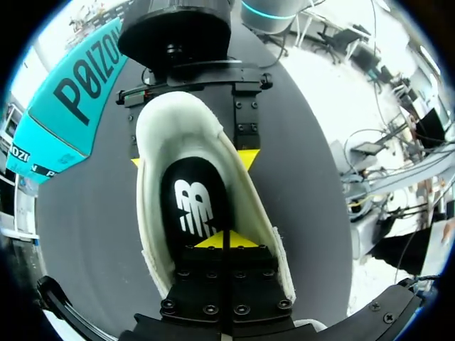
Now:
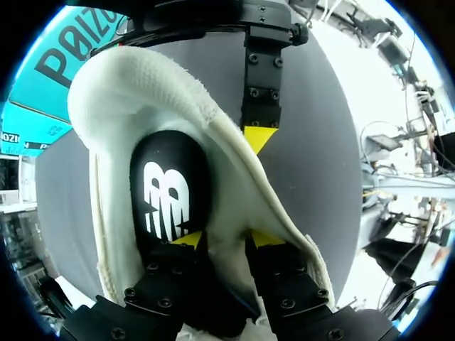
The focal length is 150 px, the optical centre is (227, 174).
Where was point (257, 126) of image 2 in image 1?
[245, 150]
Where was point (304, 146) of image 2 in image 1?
[283, 164]
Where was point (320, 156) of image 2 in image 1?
[298, 169]
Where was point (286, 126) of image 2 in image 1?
[267, 150]
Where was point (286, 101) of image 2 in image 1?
[264, 131]
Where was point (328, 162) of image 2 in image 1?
[305, 172]
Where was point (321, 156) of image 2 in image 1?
[299, 169]
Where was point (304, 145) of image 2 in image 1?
[283, 163]
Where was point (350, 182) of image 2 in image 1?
[329, 185]
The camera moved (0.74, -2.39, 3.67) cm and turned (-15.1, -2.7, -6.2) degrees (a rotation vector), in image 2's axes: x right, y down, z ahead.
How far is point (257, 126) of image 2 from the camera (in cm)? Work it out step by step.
In image 1: (245, 150)
Lens distortion: small
Without the rotation = (245, 150) rotated by (15.1, 2.7, 6.2) degrees = (259, 109)
Parallax in y = 109 - 126 = -17 px
Pixels from centre = 109 - 174 = -65 px
Depth = (focal length * move down - pixels from centre * move ahead) / parallax = (150 * (-2.39) - (-65) * 3.67) / (-17) = (-358.5 - (-238.55)) / (-17) = -119.95 / (-17) = 7.1 cm
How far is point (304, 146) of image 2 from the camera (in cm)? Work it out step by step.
In image 1: (283, 164)
Lens distortion: too large to triangulate
Depth by eye ≈ 13.4 cm
